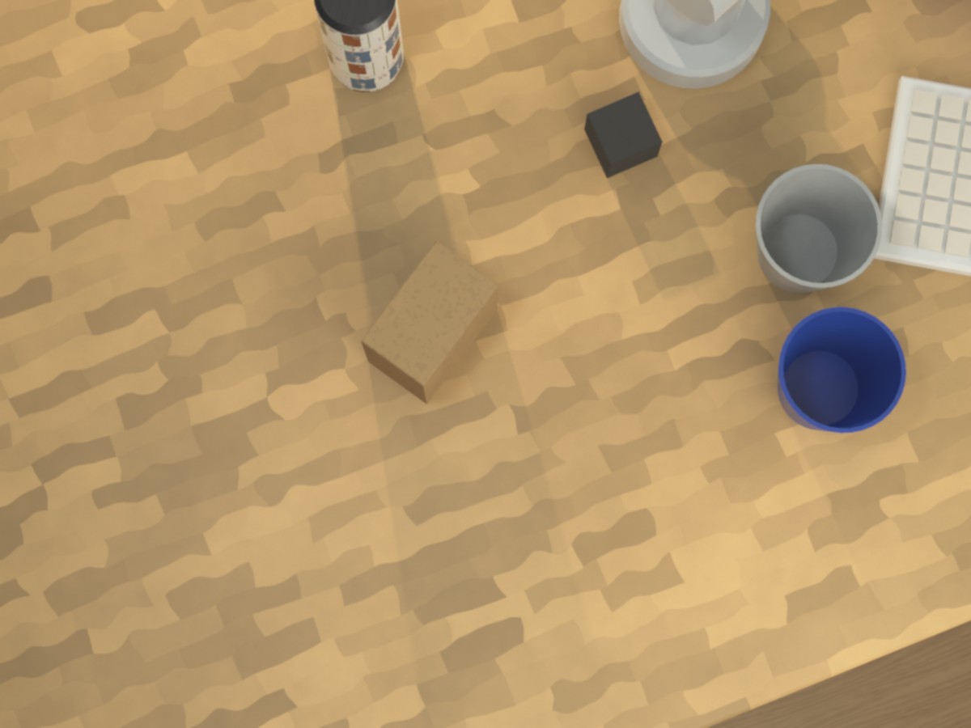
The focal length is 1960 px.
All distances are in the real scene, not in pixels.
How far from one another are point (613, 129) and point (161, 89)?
0.32 meters

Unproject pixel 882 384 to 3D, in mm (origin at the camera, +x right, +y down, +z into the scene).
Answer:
(263, 14, 1296)

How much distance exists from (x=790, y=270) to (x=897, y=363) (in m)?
0.12

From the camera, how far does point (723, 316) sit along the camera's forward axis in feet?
4.45

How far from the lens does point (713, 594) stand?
4.349 ft

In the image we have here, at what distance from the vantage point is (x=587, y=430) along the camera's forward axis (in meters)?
1.34

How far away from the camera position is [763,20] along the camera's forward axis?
1352 mm

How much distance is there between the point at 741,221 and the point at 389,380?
26.9 cm

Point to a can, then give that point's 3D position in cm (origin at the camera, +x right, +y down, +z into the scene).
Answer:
(362, 41), at (-8.0, -20.8, 126.6)

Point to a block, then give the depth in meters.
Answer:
(622, 134), 1.335 meters

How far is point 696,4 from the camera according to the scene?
1.22 m

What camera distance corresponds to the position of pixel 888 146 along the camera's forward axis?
137.0cm

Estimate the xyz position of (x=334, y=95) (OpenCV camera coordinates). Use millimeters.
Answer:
(-106, -189, 1379)

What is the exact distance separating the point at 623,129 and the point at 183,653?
18.25 inches

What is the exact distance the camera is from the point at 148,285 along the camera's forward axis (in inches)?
53.44

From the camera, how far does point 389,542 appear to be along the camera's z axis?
1330 millimetres
